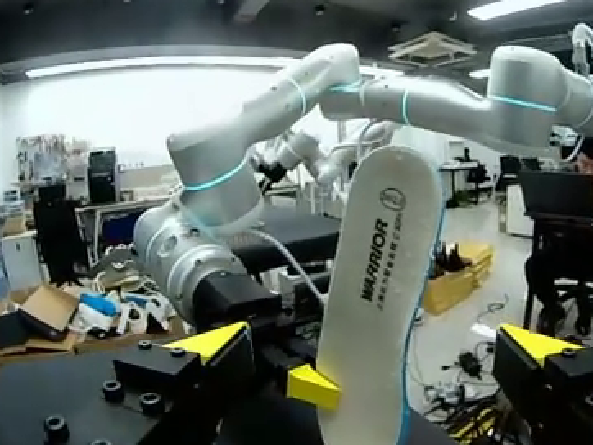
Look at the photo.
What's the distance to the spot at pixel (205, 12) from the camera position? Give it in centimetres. It's about 384.1 centimetres away.
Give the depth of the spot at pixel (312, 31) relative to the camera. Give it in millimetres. Its depth is about 4409 millimetres.
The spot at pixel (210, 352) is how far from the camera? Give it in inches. Estimated at 3.6 inches.
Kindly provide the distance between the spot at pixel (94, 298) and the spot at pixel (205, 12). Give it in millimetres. It comes to 3959 millimetres.
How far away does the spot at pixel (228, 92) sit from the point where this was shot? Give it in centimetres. Looks like 459.2 centimetres.
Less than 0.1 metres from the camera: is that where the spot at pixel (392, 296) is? nope
